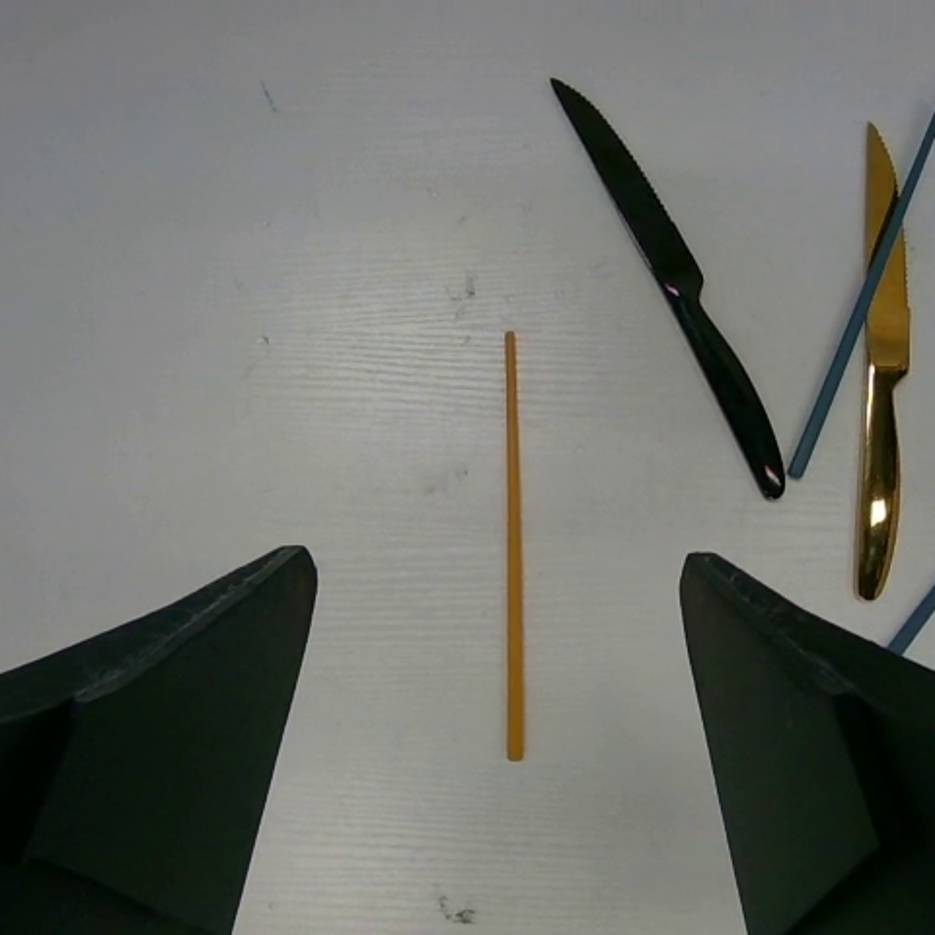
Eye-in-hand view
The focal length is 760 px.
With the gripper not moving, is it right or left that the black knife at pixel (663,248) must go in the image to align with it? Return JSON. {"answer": "left"}
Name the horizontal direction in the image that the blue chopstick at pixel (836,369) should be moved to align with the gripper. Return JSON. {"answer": "left"}
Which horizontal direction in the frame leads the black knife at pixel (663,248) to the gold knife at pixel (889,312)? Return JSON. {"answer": "right"}
